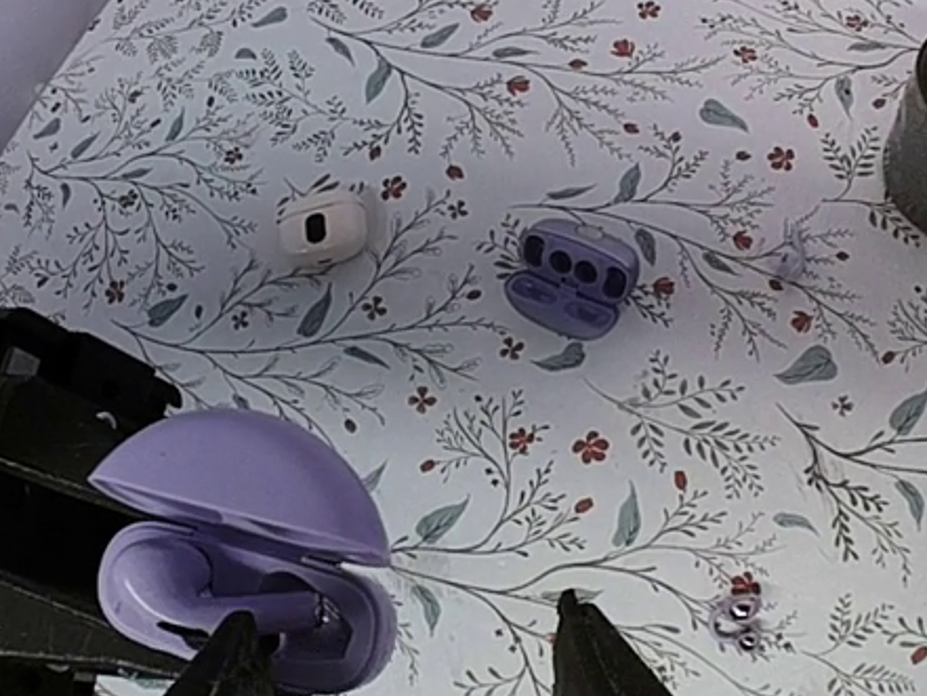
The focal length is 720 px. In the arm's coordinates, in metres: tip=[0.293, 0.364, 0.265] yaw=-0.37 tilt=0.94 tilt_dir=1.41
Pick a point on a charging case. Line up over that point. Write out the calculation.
Charging case: pixel (236, 484)
Spot straight below the gripper: (561, 612)
Gap right in the picture: about -0.019 m
Gap up in the picture: about 0.022 m
Picture right, in the arm's axes = (cos(yaw), sin(yaw)) = (cos(-0.37), sin(-0.37)) = (0.932, -0.362)
Picture up, in the arm's axes = (-sin(yaw), cos(yaw)) = (0.362, 0.932)
Move = gap right * picture right + gap up * picture up = -0.019 * (0.932, -0.362) + 0.022 * (0.362, 0.932) = (-0.010, 0.027) m
Target = tip + move = (0.293, 0.364) + (-0.010, 0.027) = (0.283, 0.391) m
Length of the move = sqrt((-0.010)^2 + 0.027^2) = 0.029 m
Lined up before moving (within 0.02 m)? 0.029 >= 0.02, so no
